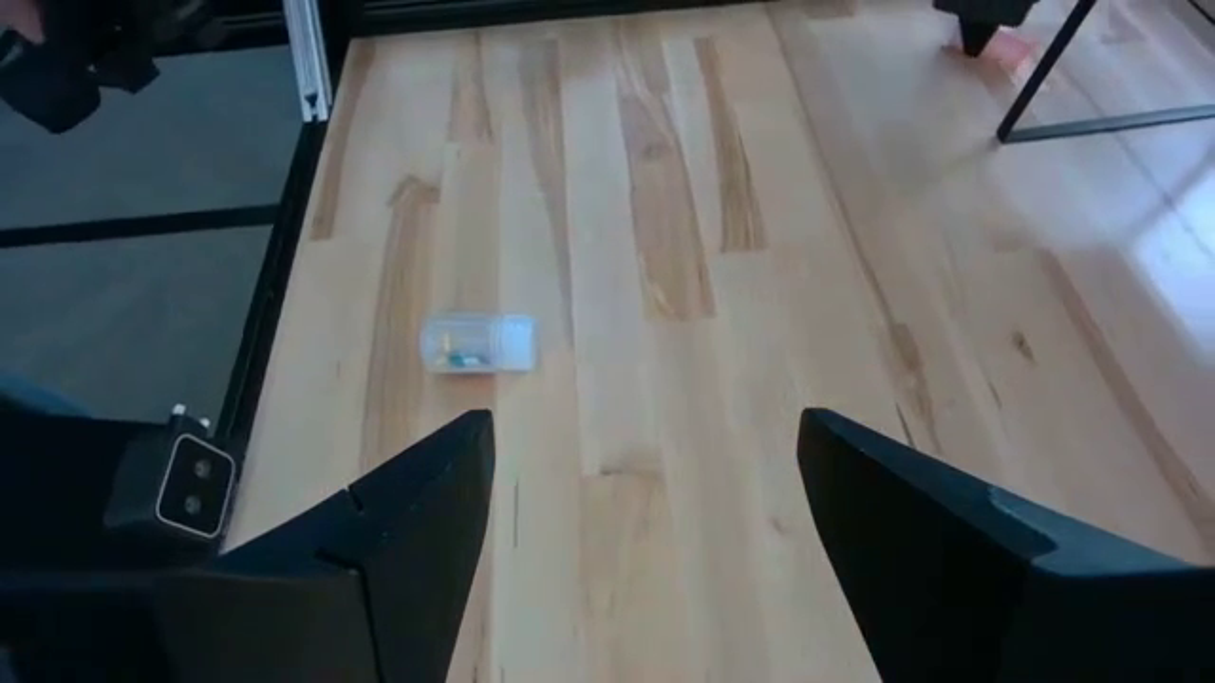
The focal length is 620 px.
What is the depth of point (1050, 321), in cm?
35.7
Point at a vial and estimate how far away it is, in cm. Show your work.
Pixel: (477, 342)
Edges: (422, 343), (536, 343)
Size in pixels = 536 - 422 = 114 px
Physical size: about 6.5 cm
Distance from the camera = focal length * physical size / size in pixels = 620 * 6.5 / 114 = 35.4 cm
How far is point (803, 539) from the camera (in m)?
0.300
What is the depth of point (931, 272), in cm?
38.0
